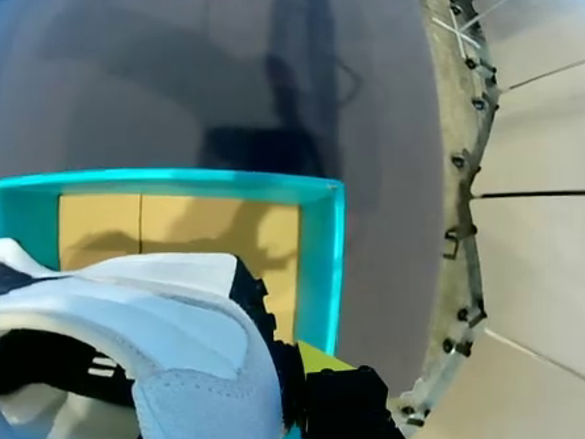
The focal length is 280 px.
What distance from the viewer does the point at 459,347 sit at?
125.2cm

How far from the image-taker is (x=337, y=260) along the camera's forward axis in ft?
0.747

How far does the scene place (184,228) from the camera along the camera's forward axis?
336 millimetres

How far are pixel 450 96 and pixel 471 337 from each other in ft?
4.473

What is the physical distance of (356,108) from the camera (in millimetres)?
380

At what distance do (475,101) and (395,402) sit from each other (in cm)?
181.1

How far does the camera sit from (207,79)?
0.343 meters

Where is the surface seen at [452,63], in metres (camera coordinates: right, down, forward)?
(0.992, -0.958, 1.295)

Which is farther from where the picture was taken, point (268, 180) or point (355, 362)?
point (355, 362)

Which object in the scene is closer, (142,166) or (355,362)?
(142,166)

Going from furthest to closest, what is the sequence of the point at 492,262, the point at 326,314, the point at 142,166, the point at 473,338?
the point at 473,338, the point at 492,262, the point at 142,166, the point at 326,314

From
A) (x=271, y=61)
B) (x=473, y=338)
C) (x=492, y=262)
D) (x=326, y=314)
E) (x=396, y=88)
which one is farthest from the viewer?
(x=473, y=338)

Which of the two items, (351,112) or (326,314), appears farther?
(351,112)

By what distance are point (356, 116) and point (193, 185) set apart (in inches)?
10.16

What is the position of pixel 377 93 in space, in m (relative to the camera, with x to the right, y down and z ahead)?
(0.134, -0.195, 0.386)

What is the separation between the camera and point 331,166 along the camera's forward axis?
373 mm

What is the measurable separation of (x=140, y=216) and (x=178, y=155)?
0.095 m

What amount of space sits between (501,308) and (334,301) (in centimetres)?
134.8

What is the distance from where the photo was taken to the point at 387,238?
1.271 feet

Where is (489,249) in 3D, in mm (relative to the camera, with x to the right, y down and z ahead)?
(952, 124, 1087)

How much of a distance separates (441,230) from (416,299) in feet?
0.382

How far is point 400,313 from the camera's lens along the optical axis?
39.3 centimetres

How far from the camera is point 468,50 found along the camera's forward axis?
1320 millimetres
